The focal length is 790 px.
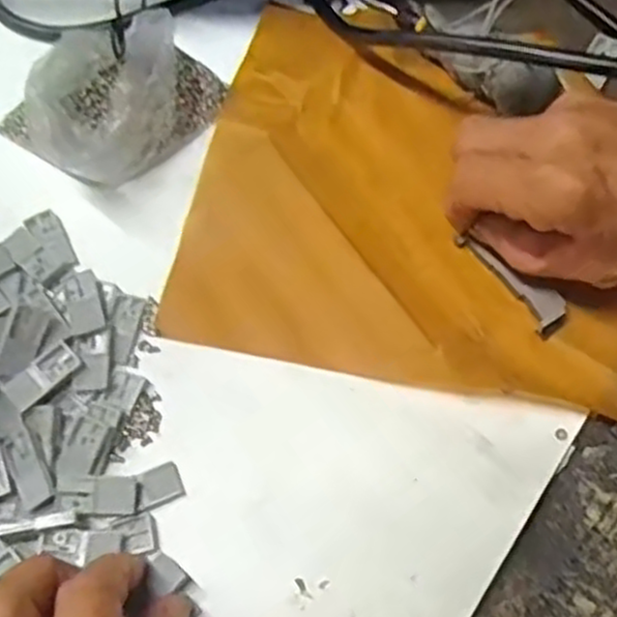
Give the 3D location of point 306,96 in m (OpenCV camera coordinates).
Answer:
(-0.001, -0.096, 0.361)

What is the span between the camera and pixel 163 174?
1.133ft

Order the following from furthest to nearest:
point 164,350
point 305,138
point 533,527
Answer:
point 305,138, point 164,350, point 533,527

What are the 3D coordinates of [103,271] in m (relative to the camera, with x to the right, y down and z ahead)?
(-0.084, -0.015, 0.324)

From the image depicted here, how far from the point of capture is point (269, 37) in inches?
14.63

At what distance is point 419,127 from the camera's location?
1.158ft

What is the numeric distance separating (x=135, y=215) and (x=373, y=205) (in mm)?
101

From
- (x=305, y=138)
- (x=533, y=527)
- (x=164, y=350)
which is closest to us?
(x=533, y=527)

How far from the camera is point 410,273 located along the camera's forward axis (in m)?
0.319

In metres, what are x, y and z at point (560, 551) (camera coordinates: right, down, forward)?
(0.087, 0.084, 0.269)

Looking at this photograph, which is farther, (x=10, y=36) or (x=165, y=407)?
(x=10, y=36)

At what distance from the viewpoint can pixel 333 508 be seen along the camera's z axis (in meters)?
0.274

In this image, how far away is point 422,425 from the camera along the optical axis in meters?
0.285

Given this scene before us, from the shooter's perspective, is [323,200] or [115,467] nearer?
[115,467]

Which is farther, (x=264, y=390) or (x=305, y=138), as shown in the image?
(x=305, y=138)

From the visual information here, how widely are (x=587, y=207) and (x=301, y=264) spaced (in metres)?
0.114

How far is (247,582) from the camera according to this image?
26.4 centimetres

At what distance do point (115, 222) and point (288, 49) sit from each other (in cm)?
11.5

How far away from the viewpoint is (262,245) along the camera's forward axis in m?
0.321

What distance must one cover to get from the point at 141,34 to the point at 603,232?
219 mm

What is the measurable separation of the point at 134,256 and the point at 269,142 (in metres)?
0.076

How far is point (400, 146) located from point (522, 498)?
6.39 inches

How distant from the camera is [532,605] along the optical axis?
26.1cm
